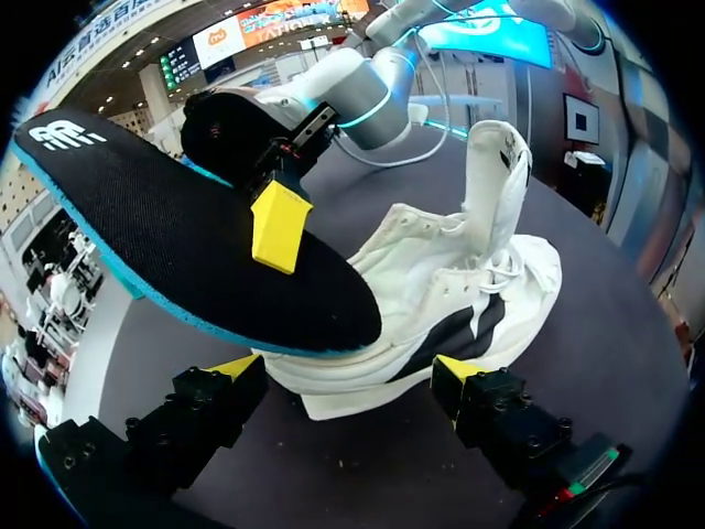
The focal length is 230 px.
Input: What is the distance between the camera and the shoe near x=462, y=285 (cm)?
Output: 11.3 centimetres
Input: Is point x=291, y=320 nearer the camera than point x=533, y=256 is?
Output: yes
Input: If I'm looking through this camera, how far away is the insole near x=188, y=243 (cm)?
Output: 6.9 centimetres
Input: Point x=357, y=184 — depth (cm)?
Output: 46.3 centimetres
